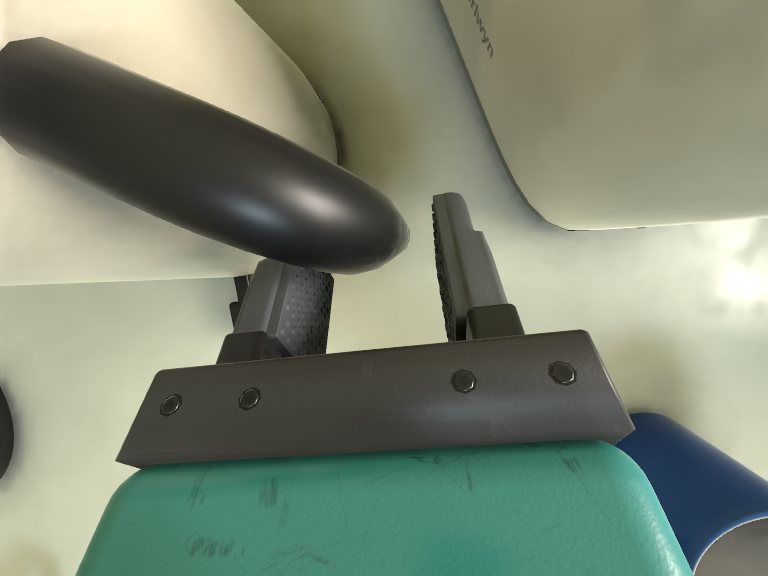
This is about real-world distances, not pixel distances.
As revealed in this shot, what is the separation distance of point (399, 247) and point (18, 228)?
0.091 metres

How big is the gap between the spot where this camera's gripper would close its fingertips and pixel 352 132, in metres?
0.138

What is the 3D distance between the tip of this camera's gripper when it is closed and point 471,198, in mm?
130

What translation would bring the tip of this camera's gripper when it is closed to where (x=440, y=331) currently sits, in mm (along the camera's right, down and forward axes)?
(46, 51, 120)

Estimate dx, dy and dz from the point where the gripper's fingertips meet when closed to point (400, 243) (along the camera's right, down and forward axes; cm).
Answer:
(0.8, 0.4, -3.1)

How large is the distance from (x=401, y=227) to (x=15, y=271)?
10.2 centimetres

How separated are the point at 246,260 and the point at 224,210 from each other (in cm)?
13.4

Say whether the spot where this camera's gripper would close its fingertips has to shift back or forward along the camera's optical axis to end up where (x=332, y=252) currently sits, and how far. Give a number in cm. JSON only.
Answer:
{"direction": "back", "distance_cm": 6.4}

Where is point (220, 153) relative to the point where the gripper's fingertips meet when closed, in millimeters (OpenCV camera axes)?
(-24, -4, -77)

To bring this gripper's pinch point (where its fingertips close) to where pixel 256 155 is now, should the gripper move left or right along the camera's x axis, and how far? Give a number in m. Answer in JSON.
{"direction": "left", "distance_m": 0.019}

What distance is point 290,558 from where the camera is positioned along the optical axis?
48mm

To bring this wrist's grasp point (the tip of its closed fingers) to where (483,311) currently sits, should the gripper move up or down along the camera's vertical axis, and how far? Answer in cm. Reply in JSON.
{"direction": "down", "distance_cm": 2.3}

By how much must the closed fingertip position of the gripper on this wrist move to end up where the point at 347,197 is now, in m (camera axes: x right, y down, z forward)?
(-0.004, 0.000, -0.066)

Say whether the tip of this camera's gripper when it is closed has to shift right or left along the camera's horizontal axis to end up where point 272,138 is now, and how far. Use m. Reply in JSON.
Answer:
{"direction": "left", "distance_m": 0.017}

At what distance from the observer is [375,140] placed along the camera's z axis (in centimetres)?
23.1

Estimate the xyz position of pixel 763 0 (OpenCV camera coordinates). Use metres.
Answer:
(0.075, -0.056, 0.064)

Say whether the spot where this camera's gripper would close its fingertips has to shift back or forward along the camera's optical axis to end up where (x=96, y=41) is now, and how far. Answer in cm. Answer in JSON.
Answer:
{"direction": "back", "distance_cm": 6.3}

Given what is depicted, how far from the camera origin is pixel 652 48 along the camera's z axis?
87mm

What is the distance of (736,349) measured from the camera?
23.7 cm

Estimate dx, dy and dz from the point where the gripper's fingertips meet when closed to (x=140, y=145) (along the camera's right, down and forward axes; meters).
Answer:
(-0.036, -0.005, -0.079)
